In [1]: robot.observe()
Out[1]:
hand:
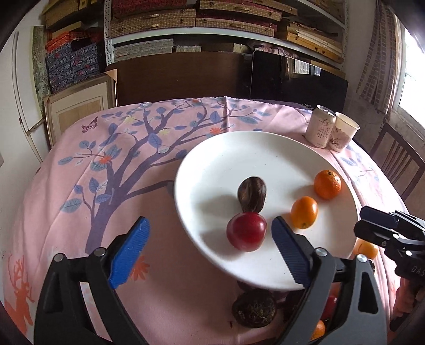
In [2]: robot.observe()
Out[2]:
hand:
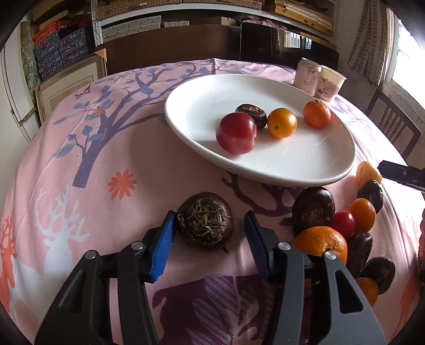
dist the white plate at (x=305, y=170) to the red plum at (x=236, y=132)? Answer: 0.086 m
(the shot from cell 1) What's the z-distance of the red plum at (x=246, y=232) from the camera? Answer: 0.135 m
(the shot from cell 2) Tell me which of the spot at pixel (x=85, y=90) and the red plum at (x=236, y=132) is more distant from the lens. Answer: The spot at pixel (x=85, y=90)
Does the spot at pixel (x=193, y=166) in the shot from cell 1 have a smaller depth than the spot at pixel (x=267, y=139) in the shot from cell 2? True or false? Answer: False
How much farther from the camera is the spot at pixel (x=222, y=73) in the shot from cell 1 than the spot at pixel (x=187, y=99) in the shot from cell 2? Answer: 0.686 m
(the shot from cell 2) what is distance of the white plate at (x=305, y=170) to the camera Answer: 0.152 m
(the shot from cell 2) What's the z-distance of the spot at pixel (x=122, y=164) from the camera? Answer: 0.160 m
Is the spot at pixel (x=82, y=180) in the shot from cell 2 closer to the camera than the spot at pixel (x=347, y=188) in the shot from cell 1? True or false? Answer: True
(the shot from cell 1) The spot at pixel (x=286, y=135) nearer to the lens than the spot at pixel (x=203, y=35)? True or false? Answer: True
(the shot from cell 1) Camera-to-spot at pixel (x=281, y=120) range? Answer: 0.403 m
